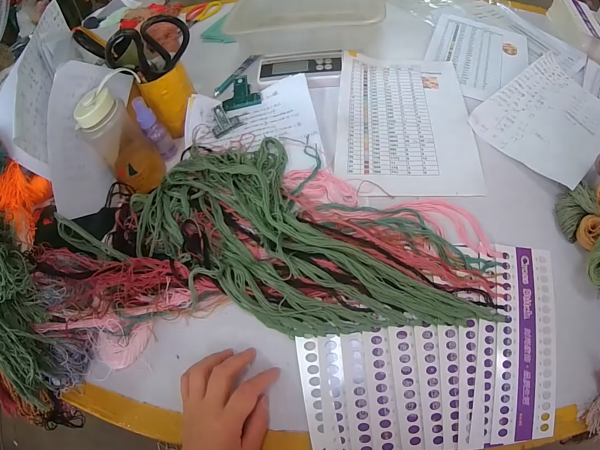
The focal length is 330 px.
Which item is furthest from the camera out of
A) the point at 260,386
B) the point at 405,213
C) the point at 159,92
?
the point at 159,92

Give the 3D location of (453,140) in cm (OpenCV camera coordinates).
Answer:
(22.1, -12.3, 43.8)

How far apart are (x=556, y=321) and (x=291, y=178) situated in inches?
15.16

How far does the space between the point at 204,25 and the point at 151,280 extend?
64.7cm

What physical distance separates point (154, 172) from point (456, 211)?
439mm

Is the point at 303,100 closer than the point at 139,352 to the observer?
No

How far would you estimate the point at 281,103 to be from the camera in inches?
20.11

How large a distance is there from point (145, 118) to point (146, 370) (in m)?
0.34

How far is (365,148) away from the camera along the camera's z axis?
456mm

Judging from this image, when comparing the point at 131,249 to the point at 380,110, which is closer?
the point at 131,249

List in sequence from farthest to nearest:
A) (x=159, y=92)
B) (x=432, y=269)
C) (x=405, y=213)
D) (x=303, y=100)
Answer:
(x=303, y=100) > (x=159, y=92) > (x=405, y=213) > (x=432, y=269)

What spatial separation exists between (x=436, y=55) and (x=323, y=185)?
371mm

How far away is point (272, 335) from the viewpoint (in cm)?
36.0

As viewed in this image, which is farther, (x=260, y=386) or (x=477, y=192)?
(x=477, y=192)

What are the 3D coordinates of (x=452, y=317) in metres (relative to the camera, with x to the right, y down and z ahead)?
(0.161, 0.103, 0.326)

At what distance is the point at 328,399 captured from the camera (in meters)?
0.32

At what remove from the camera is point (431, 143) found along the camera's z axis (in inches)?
17.41

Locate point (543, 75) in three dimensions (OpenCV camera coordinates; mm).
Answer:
(449, -281, 458)

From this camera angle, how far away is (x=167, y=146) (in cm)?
49.7

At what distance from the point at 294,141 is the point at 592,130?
514 mm

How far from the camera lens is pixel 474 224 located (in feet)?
1.23

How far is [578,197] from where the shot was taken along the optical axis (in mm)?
325

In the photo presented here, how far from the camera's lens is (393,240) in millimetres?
383
